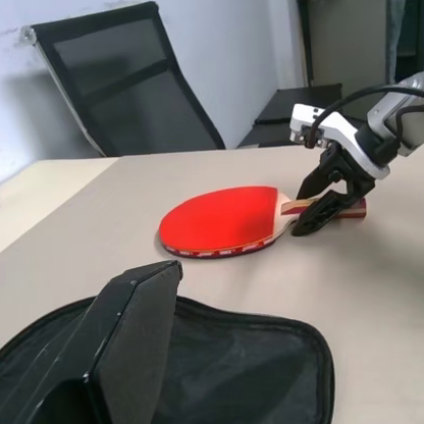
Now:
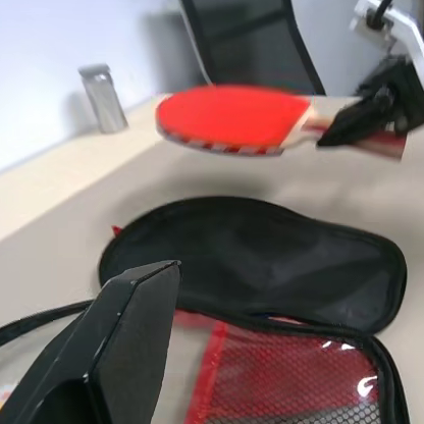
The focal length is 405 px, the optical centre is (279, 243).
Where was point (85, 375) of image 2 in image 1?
on the gripper
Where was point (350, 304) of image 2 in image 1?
[278, 418]
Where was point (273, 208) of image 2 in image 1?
[177, 301]
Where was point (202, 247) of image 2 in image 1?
hidden
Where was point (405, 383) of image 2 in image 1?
out of view
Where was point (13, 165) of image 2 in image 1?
out of view
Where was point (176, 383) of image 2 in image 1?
out of view
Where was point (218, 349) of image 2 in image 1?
out of view
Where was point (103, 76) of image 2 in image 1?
out of view
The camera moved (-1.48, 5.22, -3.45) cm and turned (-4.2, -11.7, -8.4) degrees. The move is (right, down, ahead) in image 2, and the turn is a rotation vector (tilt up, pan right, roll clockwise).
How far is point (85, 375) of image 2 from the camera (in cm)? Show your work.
Same point in image 1: it moves with the camera, so can't triangulate
Estimated depth ≈ 5.8 cm
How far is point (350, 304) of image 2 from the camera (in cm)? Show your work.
Same point in image 1: (278, 418)
Lens distortion: small
Without the rotation = (278, 418) rotated by (4.2, 11.7, 8.4) degrees = (337, 390)
Disparity in y = 390 − 304 = 86 px
Pixels from centre = 390 − 243 = 147 px
Depth = (focal length × move down − pixels from centre × move ahead) ÷ disparity = (405 × 5.22 − 147 × (-3.45)) ÷ 86 = (2114.1 − (-507.15)) ÷ 86 = 2621.25 ÷ 86 = 30.5 cm
